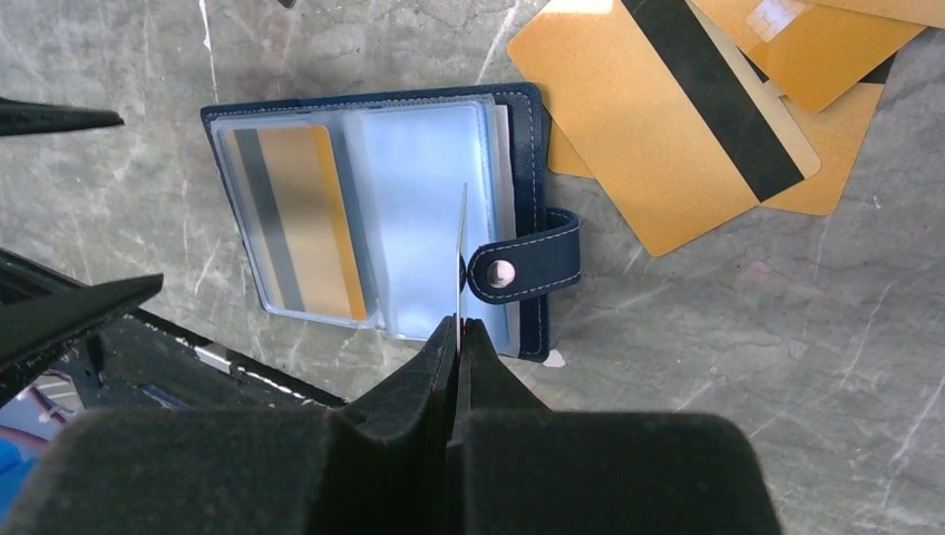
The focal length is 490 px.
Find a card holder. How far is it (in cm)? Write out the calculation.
Pixel: (349, 167)
Edge pixels: (384, 94), (402, 336)
Size in the image = √((402 − 384)² + (336 − 94)²) = 243 px
True size ≈ 10.0 cm
Distance = focal length × true size / size in the image = 490 × 10.0 / 243 = 20.2 cm
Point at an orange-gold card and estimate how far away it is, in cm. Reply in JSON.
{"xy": [815, 45], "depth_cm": 11.9}
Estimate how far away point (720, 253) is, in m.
0.155
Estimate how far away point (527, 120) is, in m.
0.155
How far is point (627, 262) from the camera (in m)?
0.168
